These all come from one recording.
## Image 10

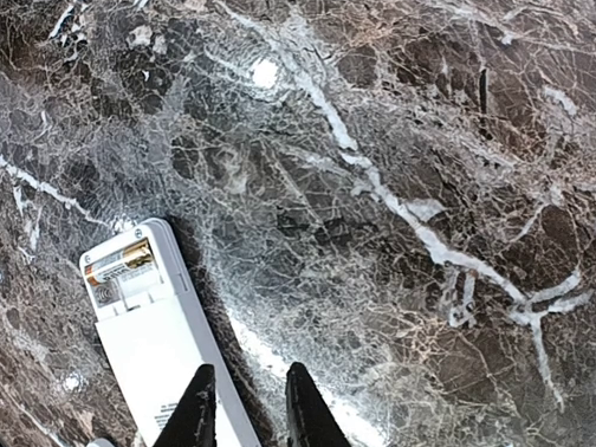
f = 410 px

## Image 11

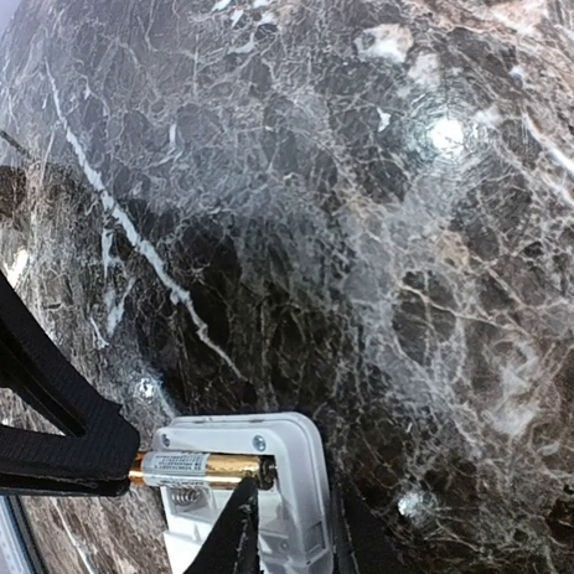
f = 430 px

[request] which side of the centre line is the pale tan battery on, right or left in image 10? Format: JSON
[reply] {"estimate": "left"}
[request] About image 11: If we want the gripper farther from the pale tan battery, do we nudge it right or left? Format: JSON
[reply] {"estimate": "right"}
